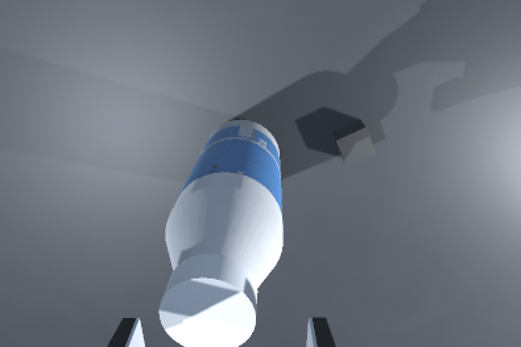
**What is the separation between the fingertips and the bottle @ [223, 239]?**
3.1 centimeters

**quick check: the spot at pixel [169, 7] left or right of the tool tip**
left

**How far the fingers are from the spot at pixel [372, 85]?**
17.8 centimeters

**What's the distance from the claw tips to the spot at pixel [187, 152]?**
16.1 centimeters

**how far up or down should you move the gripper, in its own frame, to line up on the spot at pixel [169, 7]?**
8.8 centimeters up

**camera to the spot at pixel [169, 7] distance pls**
21.5 centimeters

